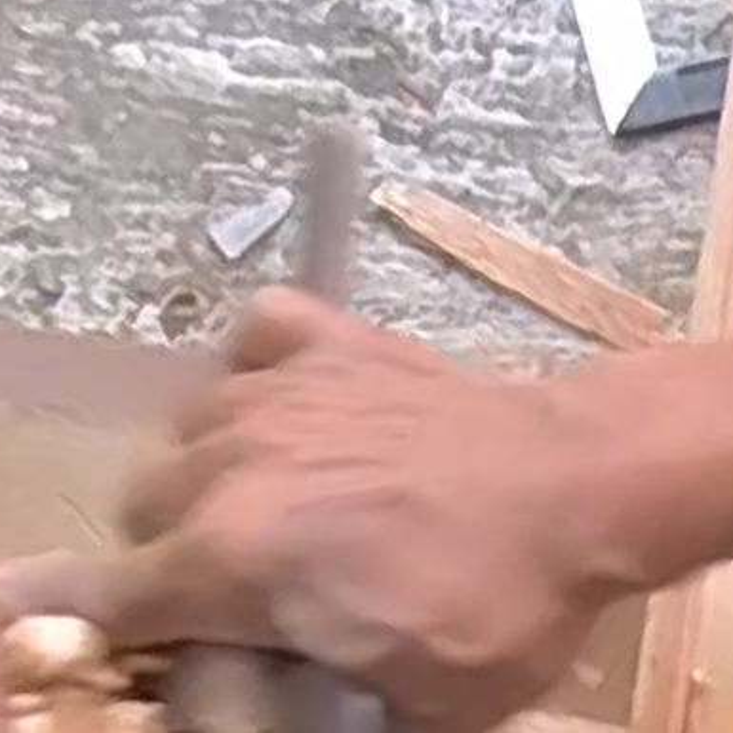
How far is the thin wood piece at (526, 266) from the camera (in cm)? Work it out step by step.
Opposite edges: (376, 186), (664, 343)
True size ≈ 13.6 cm
Size in the image = sqrt((664 - 376)^2 + (343 - 186)^2) = 328 px
Focal length ≈ 1530 px
Distance from the camera = focal length * true size / size in the image = 1530 * 13.6 / 328 = 63.4 cm
